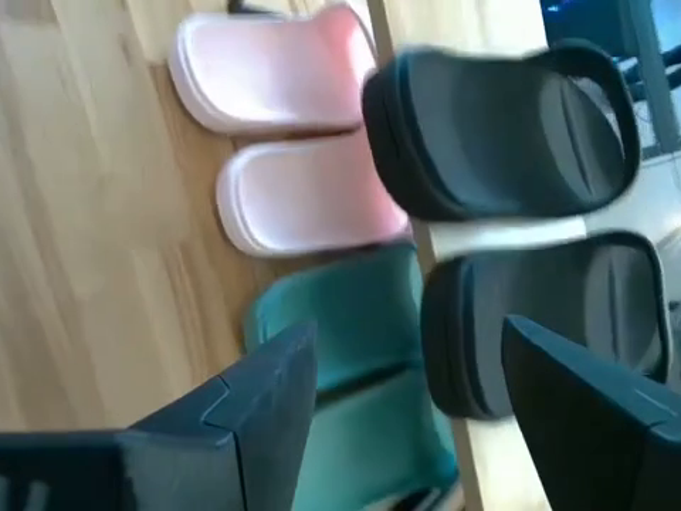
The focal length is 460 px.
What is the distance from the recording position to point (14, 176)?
254mm

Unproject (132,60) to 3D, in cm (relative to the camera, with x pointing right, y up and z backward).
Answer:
(-13.2, 12.5, -30.1)

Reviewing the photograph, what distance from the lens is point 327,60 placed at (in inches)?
14.82

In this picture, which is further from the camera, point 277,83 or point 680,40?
point 680,40

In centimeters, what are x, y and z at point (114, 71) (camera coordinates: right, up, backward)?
(-14.0, 11.4, -29.3)

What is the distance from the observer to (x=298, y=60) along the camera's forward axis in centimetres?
35.7

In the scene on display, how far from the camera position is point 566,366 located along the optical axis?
74 mm

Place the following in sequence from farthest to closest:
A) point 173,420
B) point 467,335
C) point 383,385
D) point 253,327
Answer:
point 383,385 > point 253,327 > point 467,335 > point 173,420

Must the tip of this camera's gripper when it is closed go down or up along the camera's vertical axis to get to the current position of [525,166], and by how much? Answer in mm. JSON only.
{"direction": "up", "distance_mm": 71}

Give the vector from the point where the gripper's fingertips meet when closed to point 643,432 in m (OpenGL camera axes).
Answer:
(0.021, -0.004, 0.052)

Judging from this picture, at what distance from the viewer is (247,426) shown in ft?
0.202

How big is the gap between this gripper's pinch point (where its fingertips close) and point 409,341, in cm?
27.9

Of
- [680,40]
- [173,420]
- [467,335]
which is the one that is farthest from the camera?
[680,40]

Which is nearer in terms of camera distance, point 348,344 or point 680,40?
point 348,344

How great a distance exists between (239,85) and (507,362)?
0.925ft

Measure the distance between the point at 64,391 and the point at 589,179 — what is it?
1.137ft

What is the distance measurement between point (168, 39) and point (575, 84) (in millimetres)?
285

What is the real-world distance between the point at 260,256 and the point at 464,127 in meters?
0.163

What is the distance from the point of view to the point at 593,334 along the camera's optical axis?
290 millimetres

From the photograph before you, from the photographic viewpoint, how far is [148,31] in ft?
1.016

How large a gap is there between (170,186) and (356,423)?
0.695 ft

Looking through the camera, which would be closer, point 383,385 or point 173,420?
point 173,420

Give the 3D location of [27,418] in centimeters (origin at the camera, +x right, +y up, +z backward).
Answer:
(-15.9, -8.3, -24.3)

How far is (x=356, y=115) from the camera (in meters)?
0.383

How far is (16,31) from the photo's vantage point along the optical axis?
0.263 metres

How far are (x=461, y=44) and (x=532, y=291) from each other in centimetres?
15.7

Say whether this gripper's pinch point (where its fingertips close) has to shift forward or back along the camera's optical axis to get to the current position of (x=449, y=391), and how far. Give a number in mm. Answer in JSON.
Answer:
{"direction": "forward", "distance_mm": 104}
